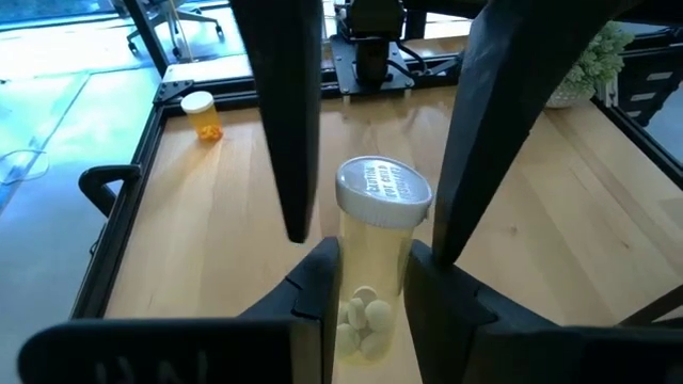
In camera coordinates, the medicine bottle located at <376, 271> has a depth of ten centimetres.
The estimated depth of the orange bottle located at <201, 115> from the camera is fifty-one centimetres.
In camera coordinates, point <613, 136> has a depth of fifty-two centimetres.
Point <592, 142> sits fifty-one centimetres from the camera.
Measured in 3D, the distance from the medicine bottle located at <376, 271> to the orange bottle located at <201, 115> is forty-nine centimetres.
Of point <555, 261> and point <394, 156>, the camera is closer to point <555, 261>.
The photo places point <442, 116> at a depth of fifty-six centimetres.
